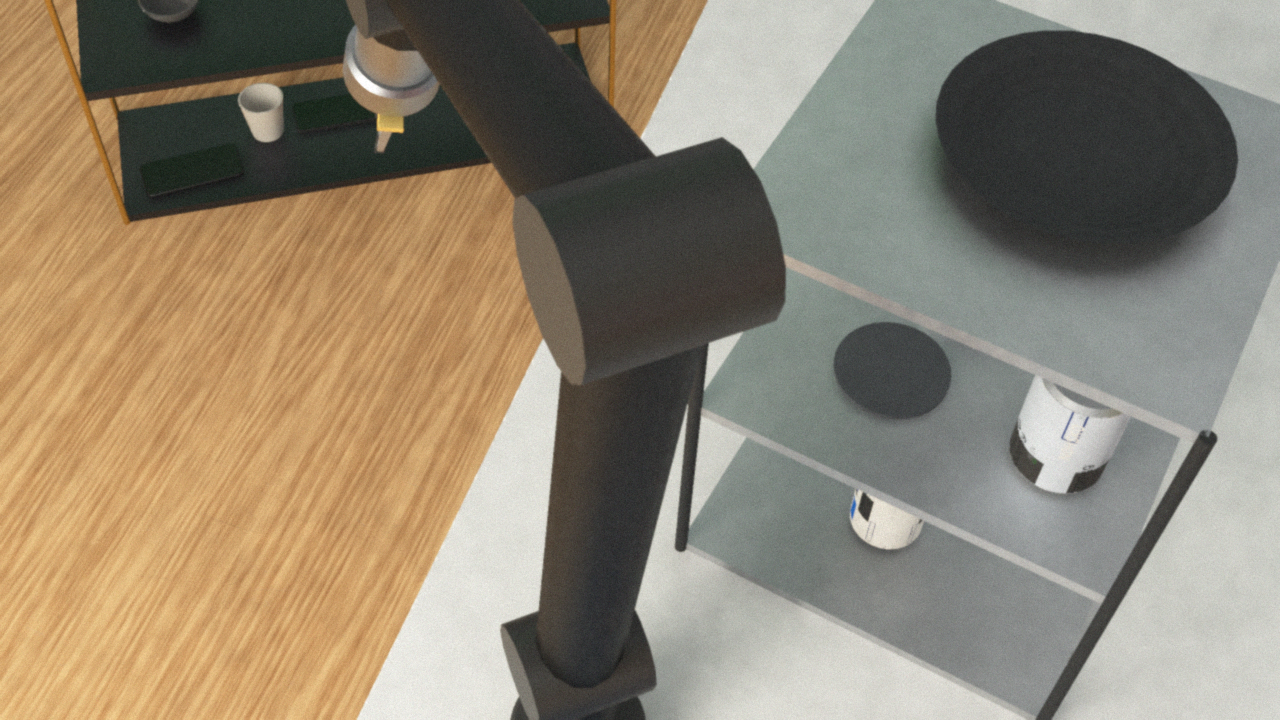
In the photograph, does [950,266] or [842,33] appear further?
[842,33]

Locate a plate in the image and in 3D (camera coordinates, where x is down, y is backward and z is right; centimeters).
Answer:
(1086,136), at (-16.0, -109.3, 31.9)

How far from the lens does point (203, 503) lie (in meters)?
2.18

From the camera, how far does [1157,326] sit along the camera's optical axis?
3.265 feet

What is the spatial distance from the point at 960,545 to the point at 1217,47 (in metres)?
0.80

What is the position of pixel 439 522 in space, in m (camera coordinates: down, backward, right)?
(0.231, -2.176, -0.285)

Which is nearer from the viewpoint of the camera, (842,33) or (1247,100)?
(1247,100)

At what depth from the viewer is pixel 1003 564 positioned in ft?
4.50

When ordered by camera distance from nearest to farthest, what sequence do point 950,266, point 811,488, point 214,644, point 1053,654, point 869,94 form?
point 950,266 < point 869,94 < point 1053,654 < point 811,488 < point 214,644

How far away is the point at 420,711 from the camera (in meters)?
1.28

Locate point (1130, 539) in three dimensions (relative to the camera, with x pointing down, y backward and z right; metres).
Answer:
(0.134, -1.144, 0.367)

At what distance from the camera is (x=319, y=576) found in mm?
2118

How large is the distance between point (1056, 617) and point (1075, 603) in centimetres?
2.4

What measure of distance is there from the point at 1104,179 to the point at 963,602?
0.44 m

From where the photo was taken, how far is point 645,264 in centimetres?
61.8

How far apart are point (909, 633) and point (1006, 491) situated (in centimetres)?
21.6

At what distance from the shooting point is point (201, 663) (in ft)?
6.68

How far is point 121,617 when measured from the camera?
207.2 centimetres
